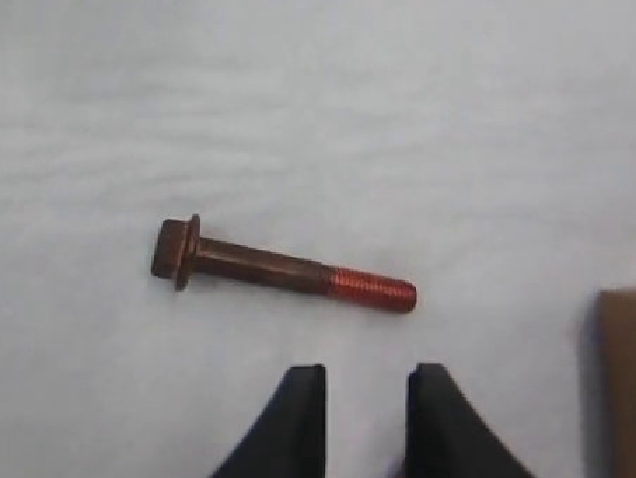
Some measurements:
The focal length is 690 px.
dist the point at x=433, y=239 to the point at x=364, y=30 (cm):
6.9
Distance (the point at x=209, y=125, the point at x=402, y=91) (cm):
6.1
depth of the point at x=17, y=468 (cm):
18.9
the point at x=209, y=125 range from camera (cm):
20.0
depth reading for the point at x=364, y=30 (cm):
21.0
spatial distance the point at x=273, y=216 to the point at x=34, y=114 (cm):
7.1
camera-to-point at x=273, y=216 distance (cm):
20.3
